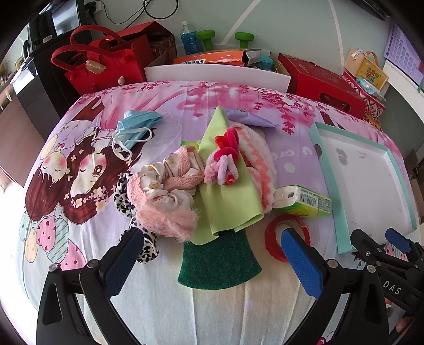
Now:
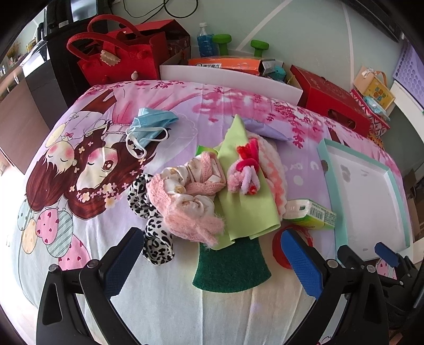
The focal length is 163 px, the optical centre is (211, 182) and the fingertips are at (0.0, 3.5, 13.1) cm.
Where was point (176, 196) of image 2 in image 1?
[150, 192]
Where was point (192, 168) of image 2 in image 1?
[169, 163]
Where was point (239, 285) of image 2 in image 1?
[226, 282]
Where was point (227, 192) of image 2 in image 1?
[206, 184]
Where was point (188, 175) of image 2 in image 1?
[165, 170]
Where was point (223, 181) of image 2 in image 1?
[201, 173]
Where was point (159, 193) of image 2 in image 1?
[135, 191]
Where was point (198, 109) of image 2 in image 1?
[183, 106]
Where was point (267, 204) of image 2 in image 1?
[248, 193]
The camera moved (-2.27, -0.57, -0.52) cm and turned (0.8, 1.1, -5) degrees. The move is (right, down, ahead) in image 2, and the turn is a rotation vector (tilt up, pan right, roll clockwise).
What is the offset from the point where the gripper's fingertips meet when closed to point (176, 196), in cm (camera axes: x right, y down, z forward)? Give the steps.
Same point in image 1: (150, 192)
Lens distortion: too large to triangulate
Depth by eye ≈ 12.2 cm
Right of the camera = (x − centre x) × depth ÷ focal length = (176 − 211) × 12.2 ÷ 163 = -2.6 cm
Down from the camera = (y − centre y) × depth ÷ focal length = (196 − 182) × 12.2 ÷ 163 = 1.0 cm
Offset = (right, down, depth) − fingertips = (-2.6, 1.0, 12.2) − (0.0, 3.5, 13.1) = (-2.6, -2.5, -0.9) cm
Between the fingers? no
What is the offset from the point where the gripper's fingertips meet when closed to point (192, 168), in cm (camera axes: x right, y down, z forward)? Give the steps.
Same point in image 1: (169, 163)
Lens distortion: small
With the camera's turn undone = (169, 163) rotated by (-0.8, -1.1, 5) degrees = (167, 161)
Shift in x = 167 − 192 = -25 px
Pixels from centre = 167 − 211 = -44 px
Depth = (focal length × move right − pixels from centre × move ahead) ÷ shift = (163 × (-2.27) − (-44) × (-0.52)) ÷ (-25) = (-370.01 − 22.88) ÷ (-25) = -392.89 ÷ (-25) = 15.7 cm
Right of the camera = (x − centre x) × depth ÷ focal length = (192 − 211) × 15.7 ÷ 163 = -1.8 cm
Down from the camera = (y − centre y) × depth ÷ focal length = (168 − 182) × 15.7 ÷ 163 = -1.3 cm
Offset = (right, down, depth) − fingertips = (-1.8, -1.3, 15.7) − (0.0, 3.5, 13.1) = (-1.8, -4.8, 2.6) cm
Between the fingers? no
